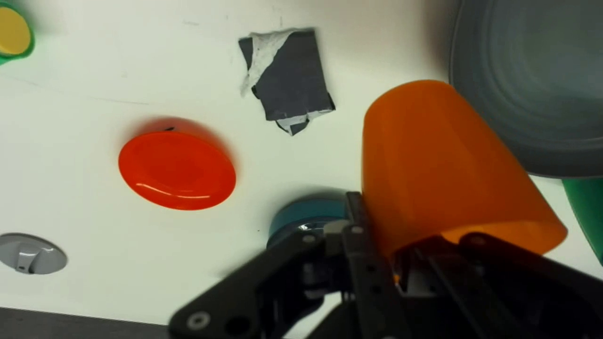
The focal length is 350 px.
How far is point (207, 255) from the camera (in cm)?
40.3
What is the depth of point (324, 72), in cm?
24.1
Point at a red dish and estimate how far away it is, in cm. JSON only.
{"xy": [176, 172], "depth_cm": 29.8}
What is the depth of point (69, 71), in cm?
23.8
